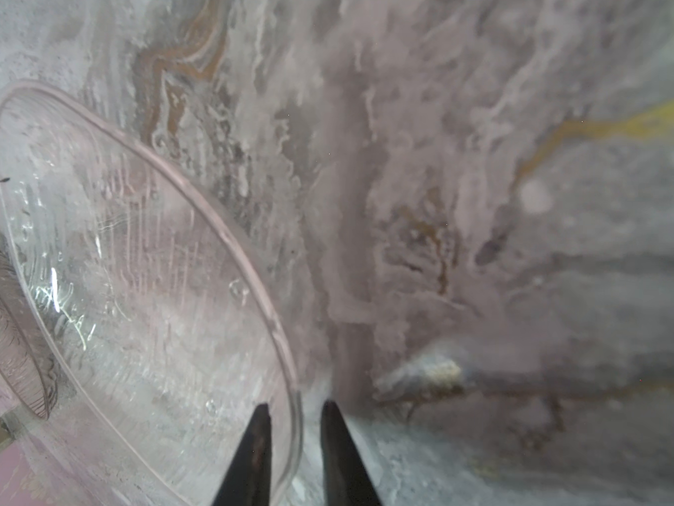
distance camera to the spot at (205, 298) - 112 mm
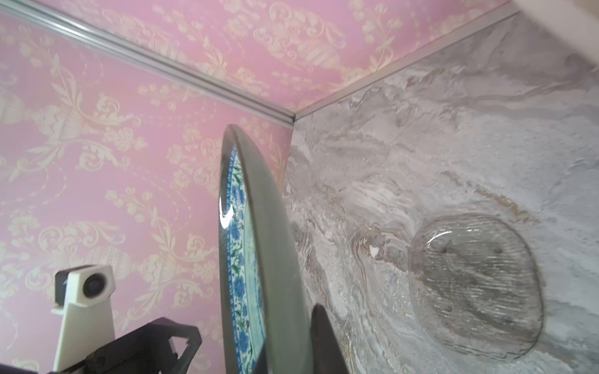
distance camera to the spot at (49, 265) - 593 mm
